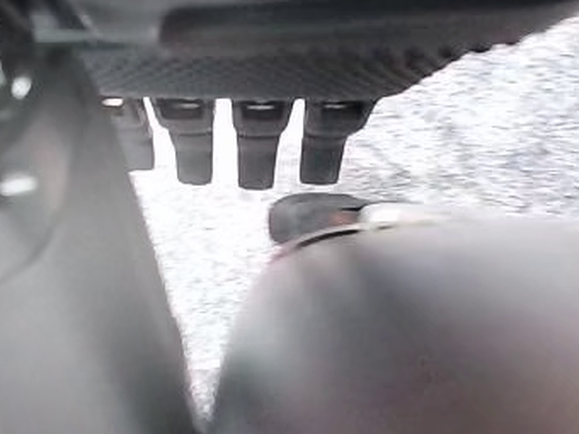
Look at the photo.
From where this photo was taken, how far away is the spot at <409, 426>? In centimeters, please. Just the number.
9.3

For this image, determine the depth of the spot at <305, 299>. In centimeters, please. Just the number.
12.1

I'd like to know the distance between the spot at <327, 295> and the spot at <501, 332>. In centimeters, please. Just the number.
3.5

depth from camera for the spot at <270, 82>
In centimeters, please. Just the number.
8.0

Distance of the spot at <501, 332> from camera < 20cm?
Yes.

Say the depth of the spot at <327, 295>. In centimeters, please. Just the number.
12.0

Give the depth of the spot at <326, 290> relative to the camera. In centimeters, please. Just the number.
12.1

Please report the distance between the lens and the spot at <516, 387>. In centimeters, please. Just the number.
9.8

